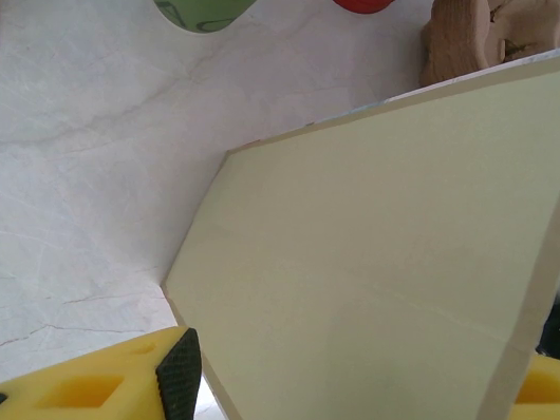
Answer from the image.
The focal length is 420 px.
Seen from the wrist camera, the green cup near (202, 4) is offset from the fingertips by 56 millimetres to the left.
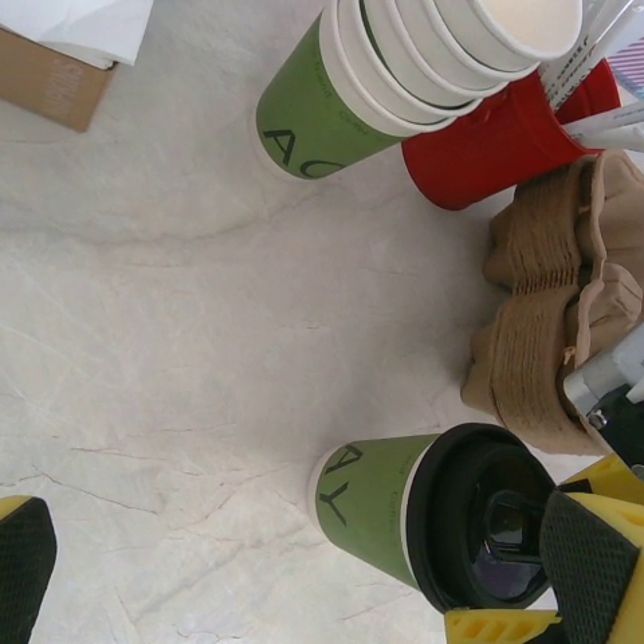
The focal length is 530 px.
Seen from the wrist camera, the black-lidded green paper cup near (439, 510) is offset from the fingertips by 61 millimetres to the right.
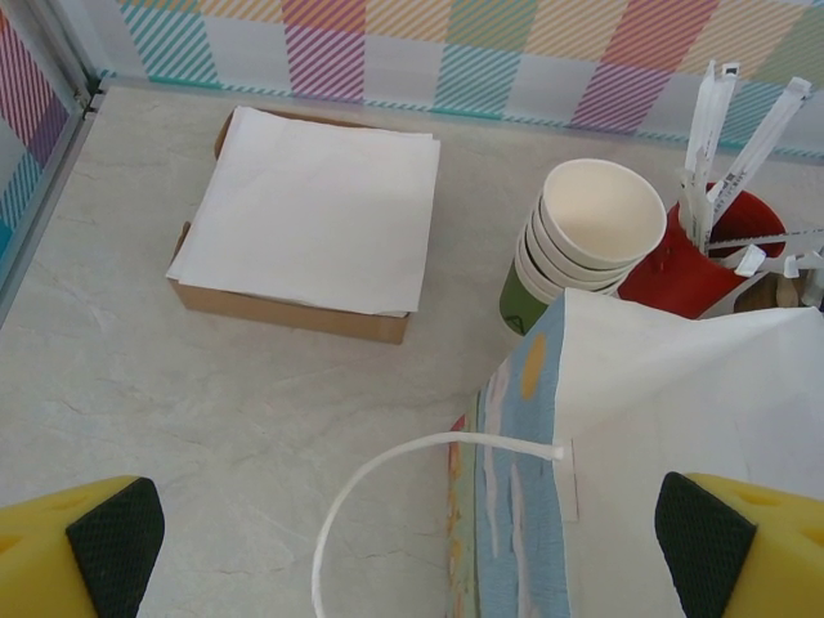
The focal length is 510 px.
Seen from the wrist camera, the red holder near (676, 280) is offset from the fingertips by 240 millimetres to the right.
